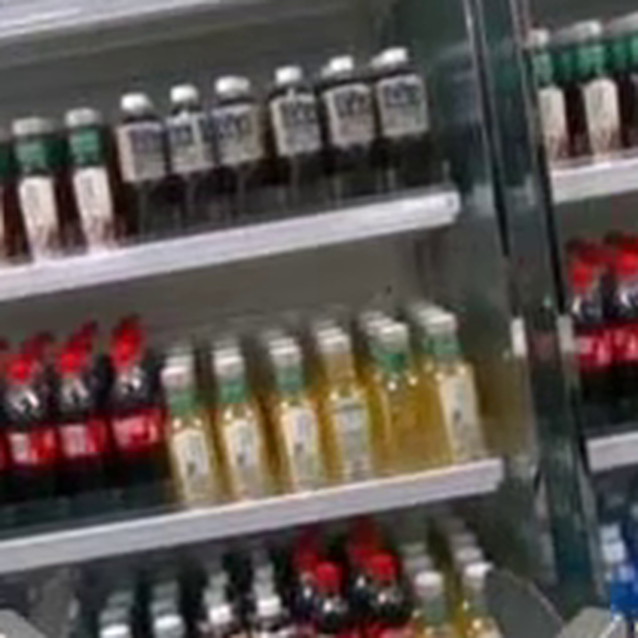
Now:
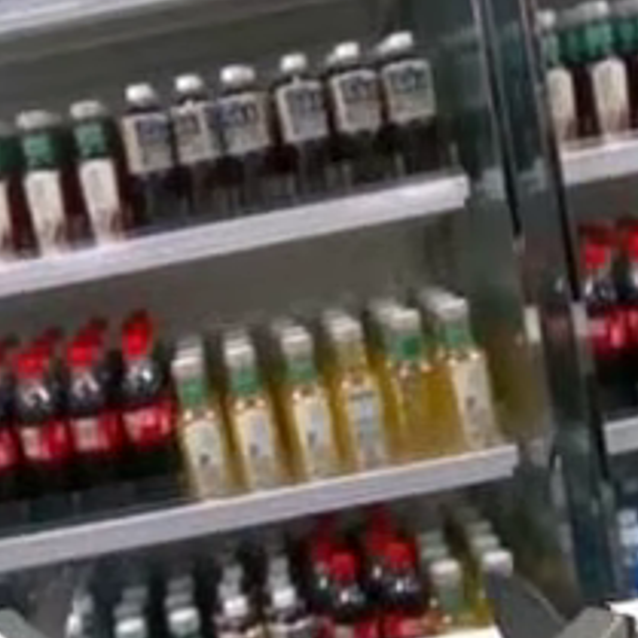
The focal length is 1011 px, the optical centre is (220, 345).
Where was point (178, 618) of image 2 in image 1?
[162, 624]
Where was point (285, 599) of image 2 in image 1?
[270, 608]
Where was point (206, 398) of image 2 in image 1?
[194, 407]
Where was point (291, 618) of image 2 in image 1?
[275, 626]
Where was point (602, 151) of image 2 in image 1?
[593, 169]
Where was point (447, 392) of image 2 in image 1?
[434, 406]
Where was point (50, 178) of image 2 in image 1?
[44, 185]
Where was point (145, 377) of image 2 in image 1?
[134, 384]
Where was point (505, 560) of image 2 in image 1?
[486, 572]
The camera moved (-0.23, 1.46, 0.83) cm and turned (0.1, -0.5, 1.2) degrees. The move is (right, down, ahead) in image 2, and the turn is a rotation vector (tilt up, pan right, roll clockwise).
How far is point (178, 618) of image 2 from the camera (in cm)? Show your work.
In image 1: (162, 624)
Lens distortion: small
Corrected for the turn = (162, 624) rotated by (-0.1, 0.5, -1.2) degrees = (177, 627)
Disparity in y = 627 - 618 = 9 px, too small to triangulate
Estimated depth ≈ 137.2 cm
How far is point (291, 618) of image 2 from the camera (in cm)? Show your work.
In image 1: (275, 626)
Lens distortion: small
Corrected for the turn = (275, 626) rotated by (-0.1, 0.5, -1.2) degrees = (290, 627)
Disparity in y = 627 - 618 = 9 px, too small to triangulate
Estimated depth ≈ 135.7 cm
